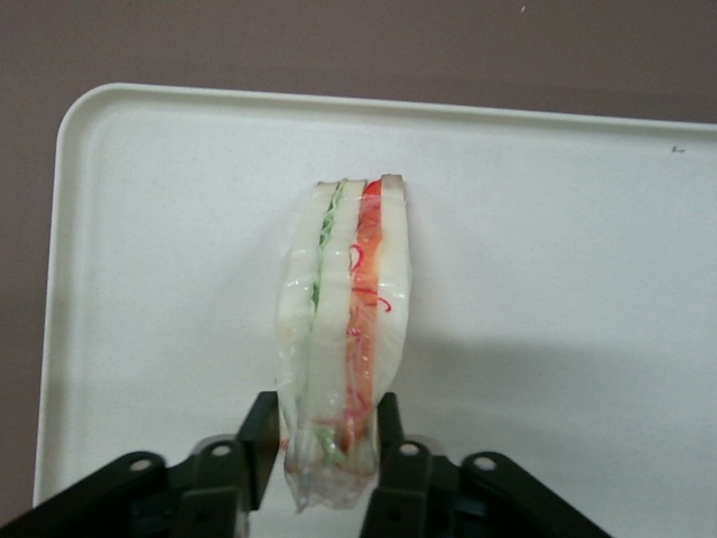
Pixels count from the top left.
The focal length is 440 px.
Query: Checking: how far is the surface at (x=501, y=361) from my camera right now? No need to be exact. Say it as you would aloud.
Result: two hundred thirty millimetres
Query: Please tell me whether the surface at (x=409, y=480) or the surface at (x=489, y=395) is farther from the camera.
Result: the surface at (x=489, y=395)
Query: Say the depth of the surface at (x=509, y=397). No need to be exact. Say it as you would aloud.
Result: two hundred thirty millimetres
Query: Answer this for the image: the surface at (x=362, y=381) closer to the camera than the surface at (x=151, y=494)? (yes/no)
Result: no
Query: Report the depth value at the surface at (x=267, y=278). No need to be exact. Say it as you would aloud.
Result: two hundred thirty-five millimetres
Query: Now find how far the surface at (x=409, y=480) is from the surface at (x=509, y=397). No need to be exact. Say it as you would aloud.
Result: one hundred forty-five millimetres
